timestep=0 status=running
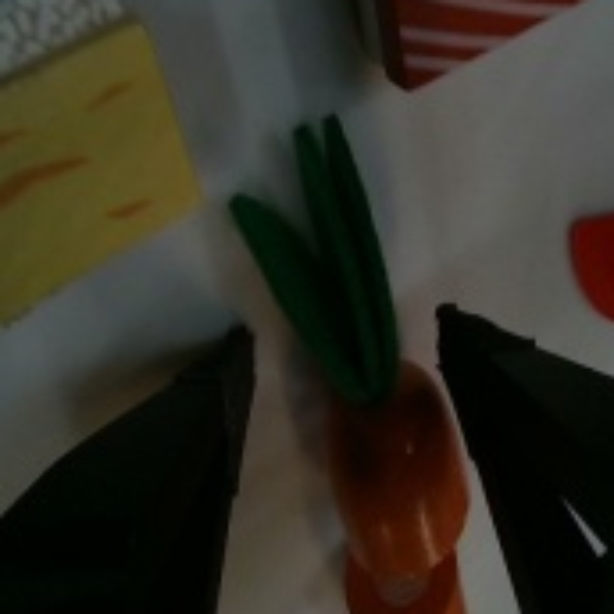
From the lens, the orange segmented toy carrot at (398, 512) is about 13.6 centimetres away.
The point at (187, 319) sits 13.7 centimetres from the camera.
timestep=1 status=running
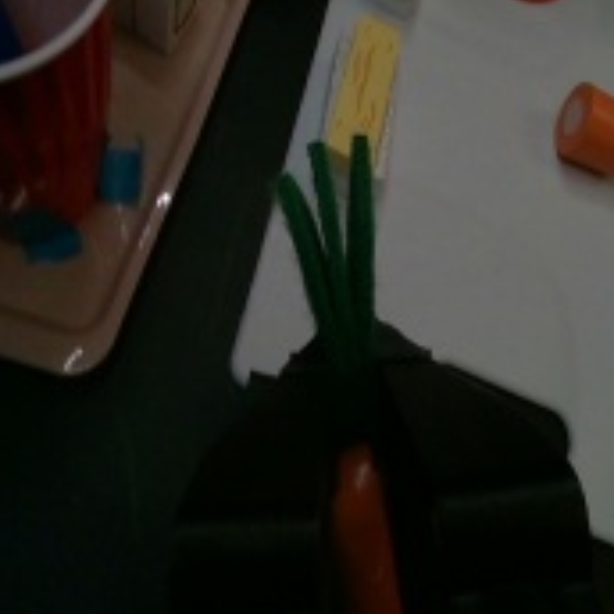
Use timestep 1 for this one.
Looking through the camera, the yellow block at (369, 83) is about 28.1 centimetres away.
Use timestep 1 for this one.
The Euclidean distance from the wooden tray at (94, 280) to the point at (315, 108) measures 13.5 centimetres.
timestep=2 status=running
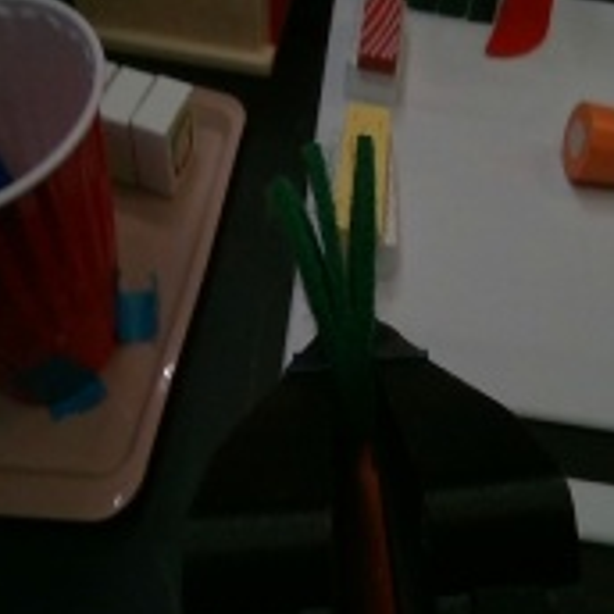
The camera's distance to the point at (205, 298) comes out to 28.6 centimetres.
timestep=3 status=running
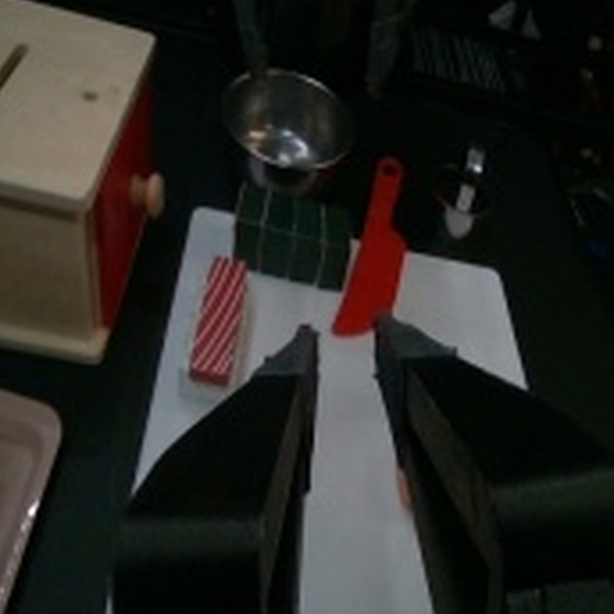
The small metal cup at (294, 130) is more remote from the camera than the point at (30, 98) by 19.2 centimetres.
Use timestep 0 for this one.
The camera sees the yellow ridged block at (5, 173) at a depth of 8.2 centimetres.
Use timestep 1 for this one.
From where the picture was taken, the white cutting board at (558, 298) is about 30.8 centimetres away.
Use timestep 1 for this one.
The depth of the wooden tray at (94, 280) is 25.9 centimetres.
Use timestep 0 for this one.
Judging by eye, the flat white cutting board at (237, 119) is 12.2 centimetres from the camera.
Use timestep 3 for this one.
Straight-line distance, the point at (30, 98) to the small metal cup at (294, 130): 24.3 centimetres.
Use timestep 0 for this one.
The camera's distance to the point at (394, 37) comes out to 9.8 centimetres.
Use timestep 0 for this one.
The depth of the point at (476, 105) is 14.1 centimetres.
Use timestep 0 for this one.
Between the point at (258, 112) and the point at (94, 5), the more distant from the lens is the point at (258, 112).
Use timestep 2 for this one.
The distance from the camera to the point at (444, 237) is 30.8 centimetres.
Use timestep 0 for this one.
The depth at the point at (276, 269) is 12.7 centimetres.
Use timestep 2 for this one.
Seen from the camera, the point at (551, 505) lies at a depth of 7.2 centimetres.
